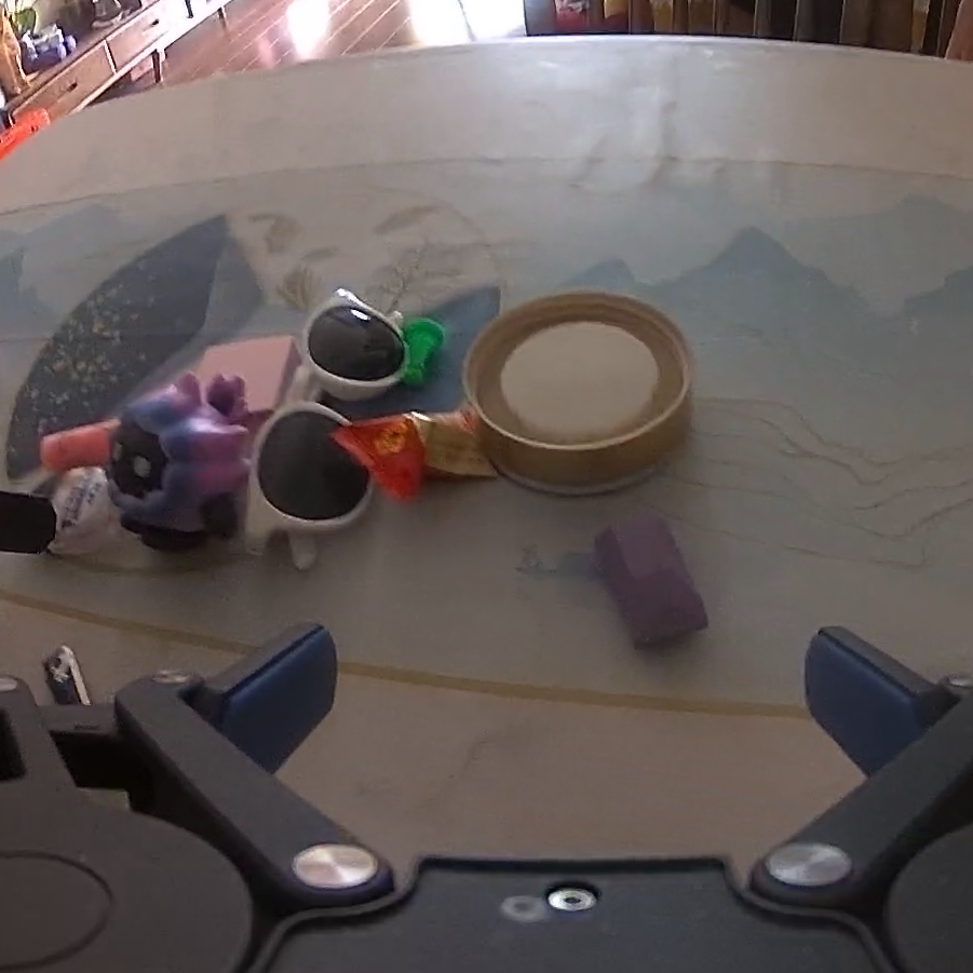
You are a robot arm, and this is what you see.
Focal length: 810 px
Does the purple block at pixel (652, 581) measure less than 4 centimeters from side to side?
yep

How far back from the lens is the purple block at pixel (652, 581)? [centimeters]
22 centimeters from the camera.

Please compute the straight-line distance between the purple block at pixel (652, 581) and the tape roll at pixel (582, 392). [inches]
roughly 3 inches

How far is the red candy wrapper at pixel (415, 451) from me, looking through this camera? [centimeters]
Close to 25 centimeters.

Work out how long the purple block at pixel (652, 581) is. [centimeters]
Maybe 4 centimeters.

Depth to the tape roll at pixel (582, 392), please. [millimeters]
Around 266 millimeters.

